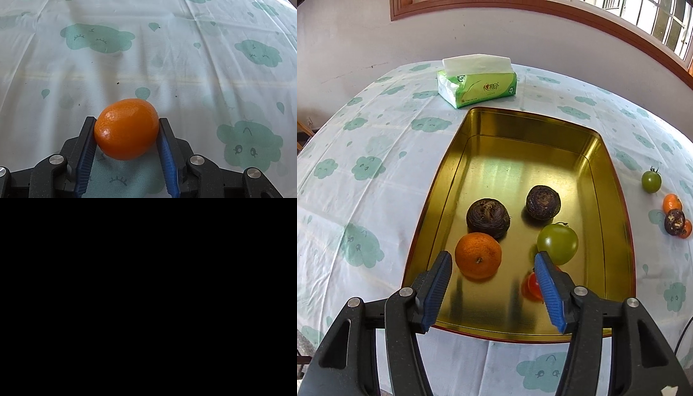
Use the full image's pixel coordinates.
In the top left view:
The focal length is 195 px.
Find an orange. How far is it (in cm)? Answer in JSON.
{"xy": [126, 128], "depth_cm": 9.8}
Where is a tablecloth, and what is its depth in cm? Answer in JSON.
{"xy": [156, 15], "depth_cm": 21.5}
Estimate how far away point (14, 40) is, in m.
0.18
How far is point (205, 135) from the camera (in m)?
0.13
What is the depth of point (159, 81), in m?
0.16
